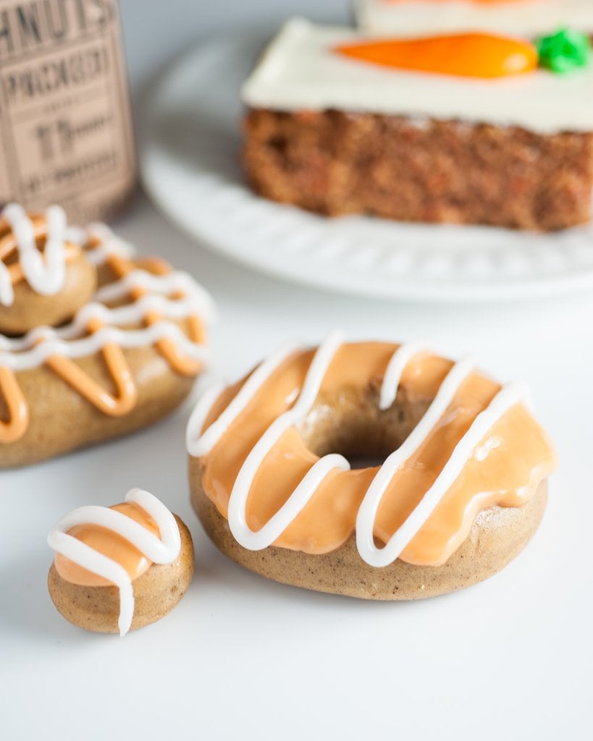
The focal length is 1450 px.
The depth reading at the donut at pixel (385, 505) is 28.6 cm.
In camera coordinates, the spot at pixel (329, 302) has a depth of 40.1 cm.
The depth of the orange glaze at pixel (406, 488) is 28.8 cm.
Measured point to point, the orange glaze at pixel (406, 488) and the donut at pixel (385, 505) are 0.6 cm apart.
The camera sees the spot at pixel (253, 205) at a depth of 42.5 cm.
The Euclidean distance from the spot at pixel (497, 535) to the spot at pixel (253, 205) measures 16.6 cm.
